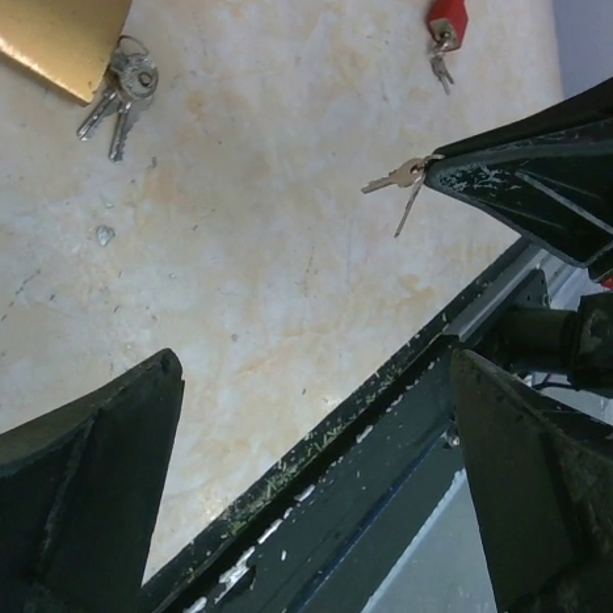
If you cropped inward from the right edge of this photo, which would be cut off first, the brass padlock at [58, 29] or the thin metal key at [410, 173]?
Answer:
The thin metal key.
Trimming the picture from its right side, which would disappear sooner: the thin metal key at [410, 173] or the brass padlock at [58, 29]?
Answer:
The thin metal key.
If the items were listed from top to bottom as they appear in the image, would the brass padlock at [58, 29] come before the thin metal key at [410, 173]?
Answer:
Yes.
